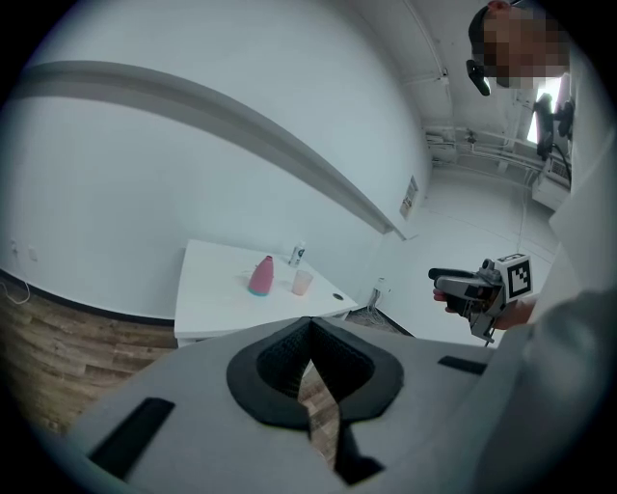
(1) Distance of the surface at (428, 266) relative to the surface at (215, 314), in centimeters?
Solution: 289.0 centimeters
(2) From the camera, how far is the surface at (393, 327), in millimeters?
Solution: 2241 millimeters
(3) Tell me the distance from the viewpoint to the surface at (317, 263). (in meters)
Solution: 1.417 meters
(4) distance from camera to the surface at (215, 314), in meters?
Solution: 0.348 meters
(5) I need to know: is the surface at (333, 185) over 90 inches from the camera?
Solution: no
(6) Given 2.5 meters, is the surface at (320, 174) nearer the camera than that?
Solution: yes
